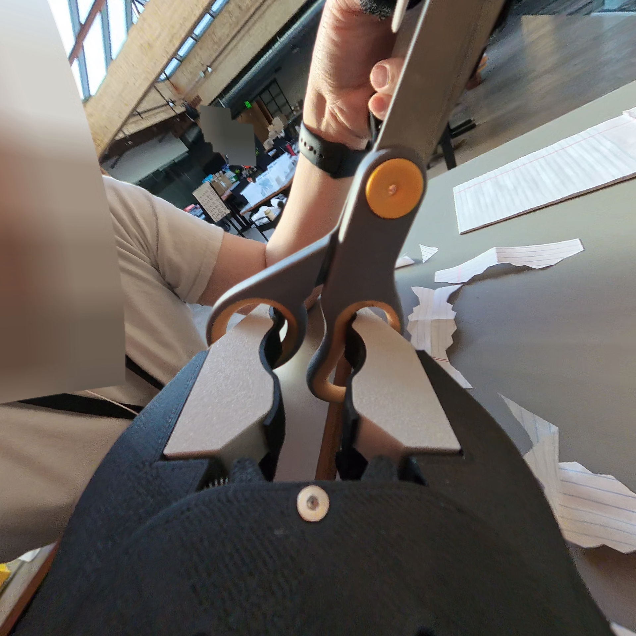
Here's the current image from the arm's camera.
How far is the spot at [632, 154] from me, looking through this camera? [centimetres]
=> 26.5 centimetres
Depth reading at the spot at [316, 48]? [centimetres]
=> 18.0 centimetres
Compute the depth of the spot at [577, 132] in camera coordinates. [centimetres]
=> 33.7 centimetres
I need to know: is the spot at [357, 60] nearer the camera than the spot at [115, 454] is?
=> no
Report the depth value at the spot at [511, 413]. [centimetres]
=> 18.3 centimetres
